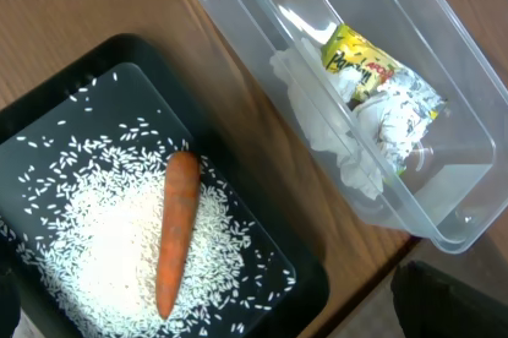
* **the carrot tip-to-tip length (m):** 0.127
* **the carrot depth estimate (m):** 0.313
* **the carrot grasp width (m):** 0.023
